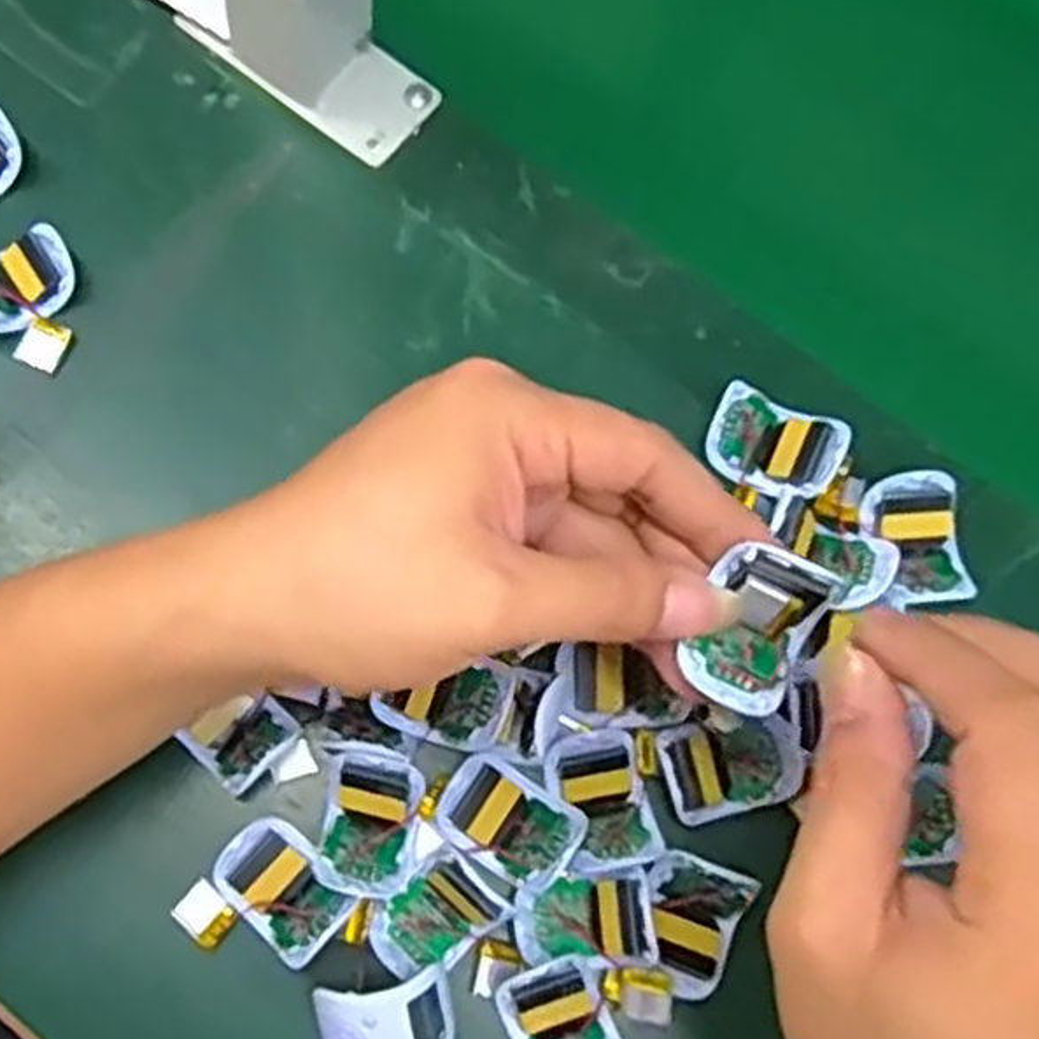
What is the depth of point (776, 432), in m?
0.38
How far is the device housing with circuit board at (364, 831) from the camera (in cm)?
35.9
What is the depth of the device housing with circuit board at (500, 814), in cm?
36.0
